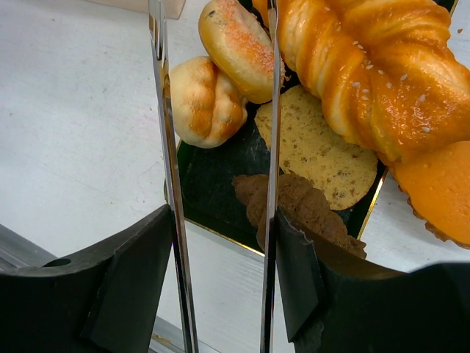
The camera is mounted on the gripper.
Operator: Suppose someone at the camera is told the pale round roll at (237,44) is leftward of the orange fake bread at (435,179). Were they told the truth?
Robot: yes
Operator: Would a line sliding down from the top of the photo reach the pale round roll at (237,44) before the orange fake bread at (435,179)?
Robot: yes
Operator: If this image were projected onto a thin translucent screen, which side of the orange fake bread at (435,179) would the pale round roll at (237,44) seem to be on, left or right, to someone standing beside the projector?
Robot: left
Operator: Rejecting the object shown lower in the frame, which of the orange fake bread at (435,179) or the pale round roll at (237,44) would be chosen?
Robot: the pale round roll
